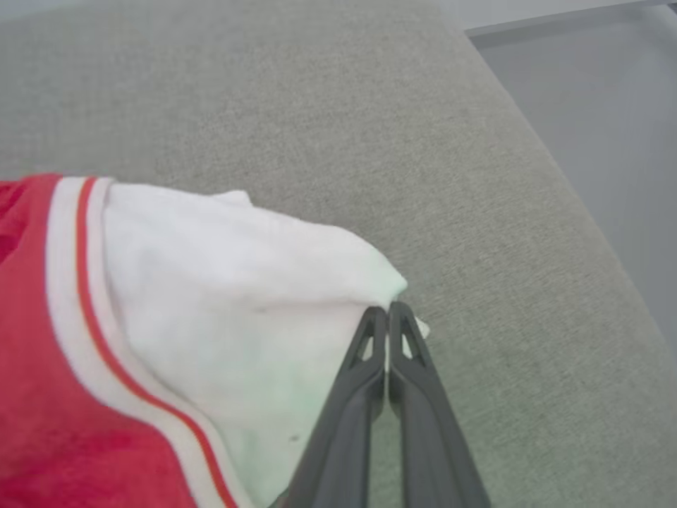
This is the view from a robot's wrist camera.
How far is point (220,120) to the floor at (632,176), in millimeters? 747 millimeters
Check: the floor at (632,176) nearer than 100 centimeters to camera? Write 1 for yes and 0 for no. 1
